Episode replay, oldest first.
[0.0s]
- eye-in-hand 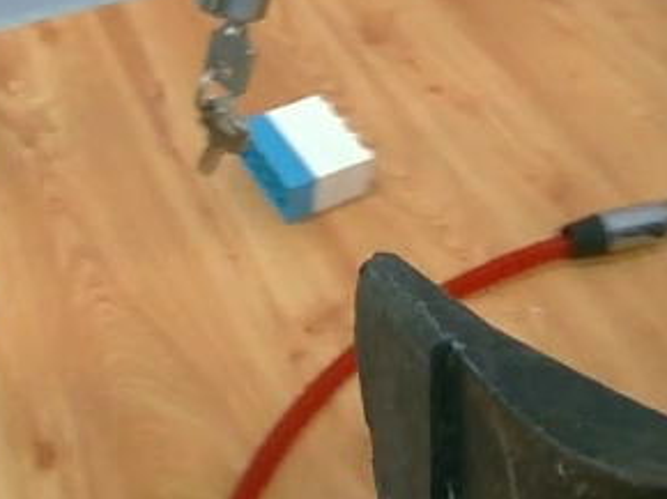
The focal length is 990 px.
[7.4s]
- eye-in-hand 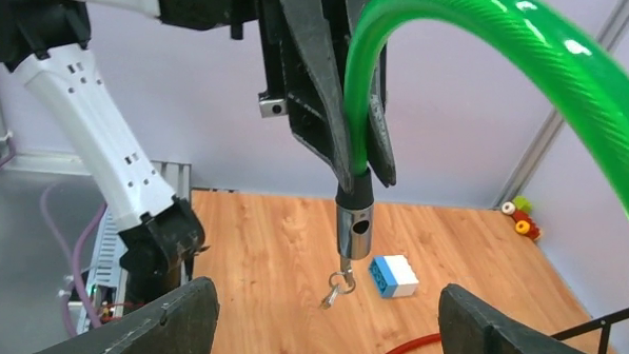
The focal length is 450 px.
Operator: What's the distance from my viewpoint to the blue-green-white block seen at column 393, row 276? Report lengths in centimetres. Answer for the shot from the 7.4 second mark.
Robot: ~72.7 cm
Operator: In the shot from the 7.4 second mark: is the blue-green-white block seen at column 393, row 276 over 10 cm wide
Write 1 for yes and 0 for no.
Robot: 0
